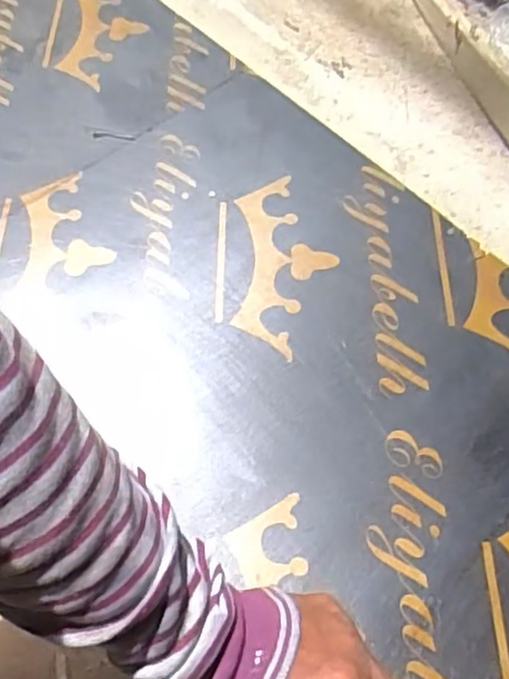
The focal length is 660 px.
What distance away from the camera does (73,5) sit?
2.209 feet

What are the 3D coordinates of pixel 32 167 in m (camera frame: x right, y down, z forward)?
(-0.192, -0.149, 0.575)

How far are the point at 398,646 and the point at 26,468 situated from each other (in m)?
0.263

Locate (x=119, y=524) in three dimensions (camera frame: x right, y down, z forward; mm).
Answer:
(-59, 82, 292)

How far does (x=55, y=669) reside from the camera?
1.413 feet

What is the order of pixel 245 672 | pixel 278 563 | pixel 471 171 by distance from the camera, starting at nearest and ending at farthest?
pixel 245 672, pixel 278 563, pixel 471 171

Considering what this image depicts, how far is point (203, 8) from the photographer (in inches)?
30.61

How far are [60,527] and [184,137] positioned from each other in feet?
1.358

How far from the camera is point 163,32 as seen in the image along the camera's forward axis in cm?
65.5

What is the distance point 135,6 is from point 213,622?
597 millimetres

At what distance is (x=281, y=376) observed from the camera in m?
0.485

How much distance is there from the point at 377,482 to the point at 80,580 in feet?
0.751

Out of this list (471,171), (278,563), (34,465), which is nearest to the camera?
(34,465)

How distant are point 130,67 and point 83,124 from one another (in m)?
0.081

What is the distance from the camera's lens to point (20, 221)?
1.791ft

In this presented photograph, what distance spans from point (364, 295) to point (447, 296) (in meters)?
0.066

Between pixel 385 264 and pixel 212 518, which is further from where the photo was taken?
pixel 385 264

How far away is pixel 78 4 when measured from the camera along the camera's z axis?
2.205ft

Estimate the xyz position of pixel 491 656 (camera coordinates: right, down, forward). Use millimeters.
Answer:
(143, 191, 400)

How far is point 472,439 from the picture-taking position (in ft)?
1.522

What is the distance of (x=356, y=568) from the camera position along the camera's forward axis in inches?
16.53

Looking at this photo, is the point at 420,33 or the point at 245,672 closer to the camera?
the point at 245,672

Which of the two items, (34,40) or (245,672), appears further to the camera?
(34,40)
